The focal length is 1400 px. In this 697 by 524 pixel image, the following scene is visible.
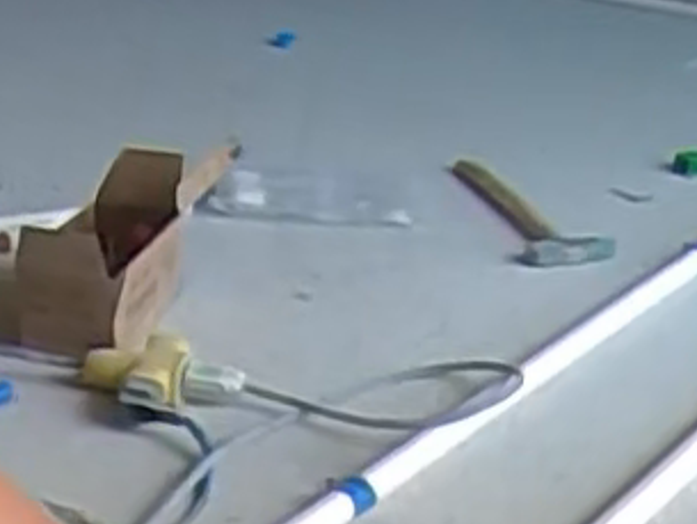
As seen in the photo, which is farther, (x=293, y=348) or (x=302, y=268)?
(x=302, y=268)

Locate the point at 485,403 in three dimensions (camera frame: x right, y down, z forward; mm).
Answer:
(115, 119, 1186)

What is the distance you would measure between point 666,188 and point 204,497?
88.9cm

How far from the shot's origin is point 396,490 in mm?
1080

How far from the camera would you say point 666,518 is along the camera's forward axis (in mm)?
1050

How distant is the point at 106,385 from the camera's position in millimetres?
1183

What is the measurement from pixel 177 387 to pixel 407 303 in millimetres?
298

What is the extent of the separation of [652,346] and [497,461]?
0.844 ft

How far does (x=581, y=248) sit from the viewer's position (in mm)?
1523

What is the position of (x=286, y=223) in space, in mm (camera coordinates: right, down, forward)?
(-70, -44, 1573)

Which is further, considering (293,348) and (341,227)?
(341,227)

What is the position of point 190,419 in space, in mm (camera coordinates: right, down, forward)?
(-130, 130, 1155)

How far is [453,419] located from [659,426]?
0.572 ft

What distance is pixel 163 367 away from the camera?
1.189m

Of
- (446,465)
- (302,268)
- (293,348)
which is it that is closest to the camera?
(446,465)

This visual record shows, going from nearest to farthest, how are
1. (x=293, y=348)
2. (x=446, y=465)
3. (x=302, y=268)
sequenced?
(x=446, y=465), (x=293, y=348), (x=302, y=268)

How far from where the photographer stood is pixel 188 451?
111.2 cm

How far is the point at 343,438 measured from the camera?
114.1cm

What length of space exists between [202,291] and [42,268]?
21.4 cm

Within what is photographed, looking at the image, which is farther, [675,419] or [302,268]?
[302,268]

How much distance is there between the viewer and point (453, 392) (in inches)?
47.86

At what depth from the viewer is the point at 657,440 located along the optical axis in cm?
116.7

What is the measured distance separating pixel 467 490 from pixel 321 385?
0.225 meters
